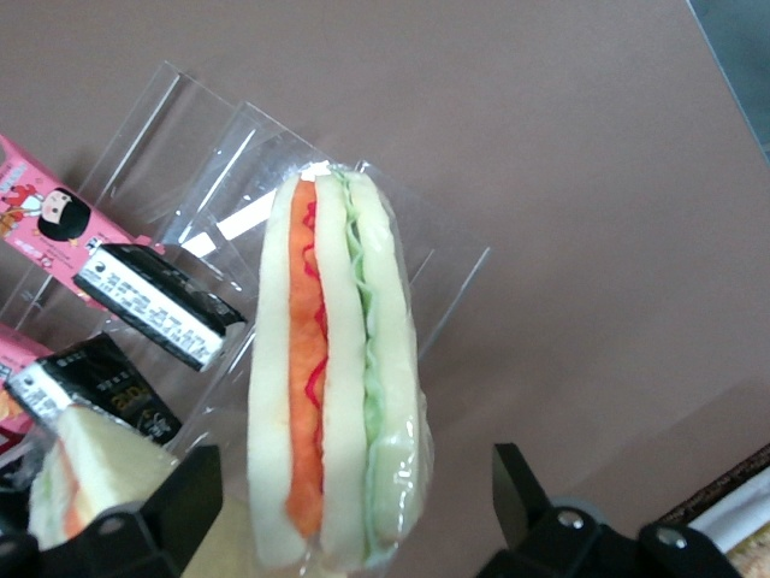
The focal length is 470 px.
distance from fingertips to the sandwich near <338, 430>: 2.1 centimeters
